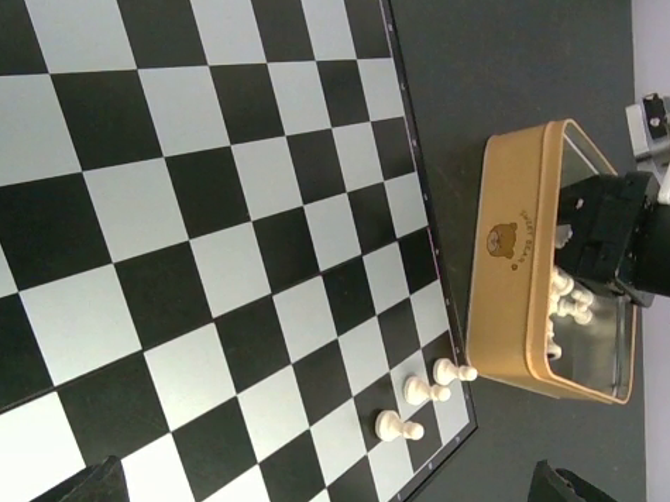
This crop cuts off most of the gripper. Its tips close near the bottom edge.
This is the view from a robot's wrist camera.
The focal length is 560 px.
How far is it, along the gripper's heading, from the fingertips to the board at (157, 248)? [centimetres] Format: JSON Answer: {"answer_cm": 11.7}
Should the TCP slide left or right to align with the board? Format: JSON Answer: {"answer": "left"}
